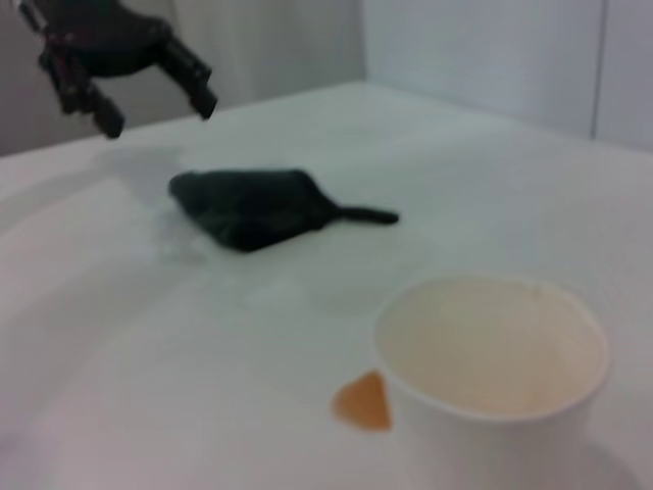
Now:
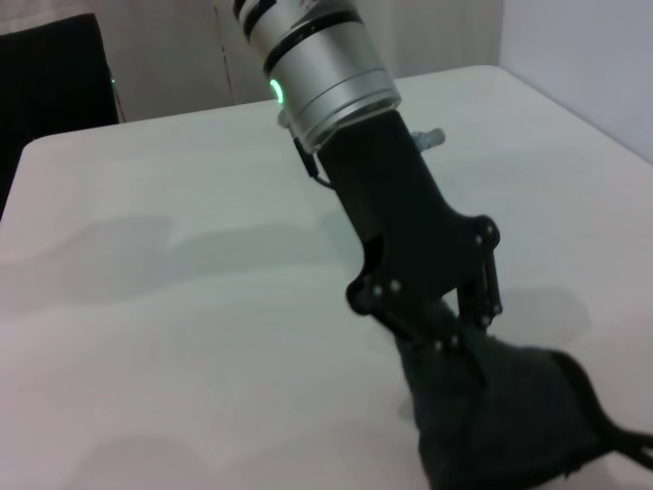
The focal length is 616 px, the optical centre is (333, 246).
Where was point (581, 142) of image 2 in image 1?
[457, 115]
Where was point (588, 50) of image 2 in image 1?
[447, 37]
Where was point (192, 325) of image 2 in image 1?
[111, 290]
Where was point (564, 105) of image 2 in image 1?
[435, 94]
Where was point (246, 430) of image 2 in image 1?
[194, 356]
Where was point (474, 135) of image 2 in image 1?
[362, 122]
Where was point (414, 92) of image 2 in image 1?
[297, 102]
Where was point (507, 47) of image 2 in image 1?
[374, 59]
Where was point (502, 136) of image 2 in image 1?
[387, 120]
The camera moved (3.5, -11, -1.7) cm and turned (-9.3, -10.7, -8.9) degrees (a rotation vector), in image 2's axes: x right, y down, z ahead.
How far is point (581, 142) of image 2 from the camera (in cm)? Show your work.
Match in image 1: (457, 115)
Lens distortion: small
With the camera's turn undone = (457, 115) rotated by (9.3, 10.7, 8.9) degrees = (622, 27)
Disparity in y = 27 - 142 = -115 px
Pixels from centre = 27 - 246 = -219 px
Depth = (focal length * move down - pixels from centre * move ahead) / disparity = (616 * (-11) - (-219) * (-1.7)) / (-115) = (-6776 - 372.3) / (-115) = -7148.3 / (-115) = 62.2 cm
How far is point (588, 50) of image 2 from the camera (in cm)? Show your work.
Match in image 1: (447, 37)
Lens distortion: small
With the camera's turn undone = (447, 37) rotated by (9.3, 10.7, 8.9) degrees = (630, -66)
Disparity in y = -66 - 50 = -116 px
Pixels from centre = -66 - 246 = -312 px
Depth = (focal length * move down - pixels from centre * move ahead) / disparity = (616 * (-11) - (-312) * (-1.7)) / (-116) = (-6776 - 530.4) / (-116) = -7306.4 / (-116) = 63.0 cm
